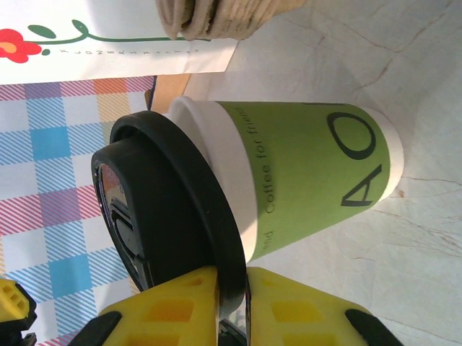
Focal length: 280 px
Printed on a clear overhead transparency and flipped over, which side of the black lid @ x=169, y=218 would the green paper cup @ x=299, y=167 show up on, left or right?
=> left
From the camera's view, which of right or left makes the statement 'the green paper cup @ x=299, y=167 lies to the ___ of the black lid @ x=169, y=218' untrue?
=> left
